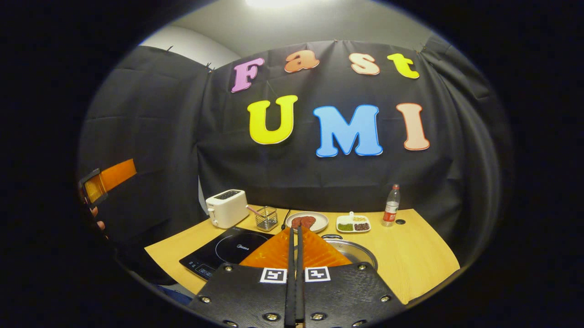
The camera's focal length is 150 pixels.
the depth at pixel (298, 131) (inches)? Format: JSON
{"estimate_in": 30.5}
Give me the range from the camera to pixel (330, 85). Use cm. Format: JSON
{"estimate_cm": 68.8}
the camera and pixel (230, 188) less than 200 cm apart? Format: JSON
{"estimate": true}
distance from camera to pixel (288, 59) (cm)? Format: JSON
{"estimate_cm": 73.1}
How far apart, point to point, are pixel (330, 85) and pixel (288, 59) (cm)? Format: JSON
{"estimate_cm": 38.8}
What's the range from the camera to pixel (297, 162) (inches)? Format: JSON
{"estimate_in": 31.4}
